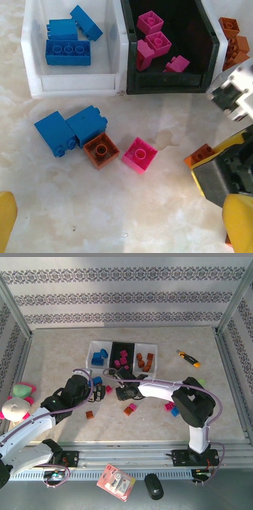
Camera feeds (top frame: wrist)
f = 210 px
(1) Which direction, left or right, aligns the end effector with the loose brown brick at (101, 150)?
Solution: left
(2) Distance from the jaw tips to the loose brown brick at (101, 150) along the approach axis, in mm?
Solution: 145 millimeters
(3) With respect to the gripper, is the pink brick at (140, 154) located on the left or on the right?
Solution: right
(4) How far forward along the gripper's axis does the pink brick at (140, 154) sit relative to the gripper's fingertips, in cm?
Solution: 14.5 centimeters
